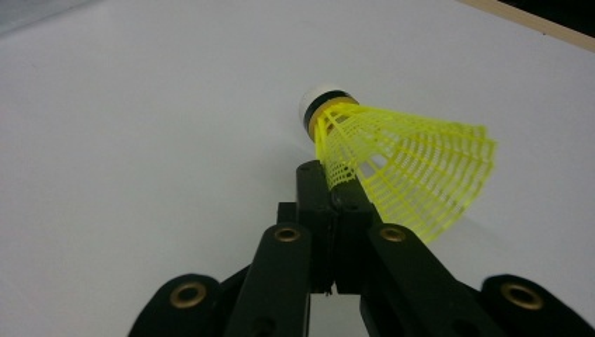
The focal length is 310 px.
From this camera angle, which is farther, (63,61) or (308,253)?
(63,61)

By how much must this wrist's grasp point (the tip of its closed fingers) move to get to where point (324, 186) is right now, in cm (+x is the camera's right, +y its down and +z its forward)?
(-0.1, -0.1, -2.4)

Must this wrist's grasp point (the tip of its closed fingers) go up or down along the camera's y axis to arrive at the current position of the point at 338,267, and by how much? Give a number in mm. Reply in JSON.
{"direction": "down", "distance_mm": 19}

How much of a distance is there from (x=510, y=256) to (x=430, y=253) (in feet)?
0.40

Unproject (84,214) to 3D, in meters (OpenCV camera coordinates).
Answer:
(-0.101, 0.022, 0.144)

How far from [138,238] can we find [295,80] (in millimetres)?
136

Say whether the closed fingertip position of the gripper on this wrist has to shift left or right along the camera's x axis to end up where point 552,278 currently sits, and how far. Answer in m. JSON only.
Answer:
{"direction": "right", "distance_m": 0.117}

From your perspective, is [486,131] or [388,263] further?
[486,131]

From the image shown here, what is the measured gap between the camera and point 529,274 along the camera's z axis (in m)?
0.15

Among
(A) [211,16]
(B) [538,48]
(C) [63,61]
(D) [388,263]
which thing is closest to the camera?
(D) [388,263]

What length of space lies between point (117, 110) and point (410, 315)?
190 mm

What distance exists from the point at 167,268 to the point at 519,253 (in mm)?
173

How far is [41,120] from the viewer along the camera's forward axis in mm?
171

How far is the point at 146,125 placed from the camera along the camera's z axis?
17.6cm

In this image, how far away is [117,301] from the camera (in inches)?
4.92

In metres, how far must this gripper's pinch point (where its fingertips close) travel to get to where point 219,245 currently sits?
0.06

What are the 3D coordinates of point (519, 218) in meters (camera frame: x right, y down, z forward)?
(0.123, 0.028, 0.167)

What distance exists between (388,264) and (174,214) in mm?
117

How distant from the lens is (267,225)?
0.492 feet

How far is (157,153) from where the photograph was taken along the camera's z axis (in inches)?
6.55

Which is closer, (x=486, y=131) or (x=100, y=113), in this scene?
(x=100, y=113)

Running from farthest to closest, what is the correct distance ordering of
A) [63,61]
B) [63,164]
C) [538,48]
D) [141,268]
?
[538,48]
[63,61]
[63,164]
[141,268]

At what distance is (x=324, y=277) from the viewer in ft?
0.26

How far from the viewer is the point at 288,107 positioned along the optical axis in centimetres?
19.5

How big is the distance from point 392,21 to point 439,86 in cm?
8.3

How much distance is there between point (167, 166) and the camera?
163mm

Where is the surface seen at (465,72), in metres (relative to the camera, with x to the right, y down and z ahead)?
(0.130, -0.074, 0.234)
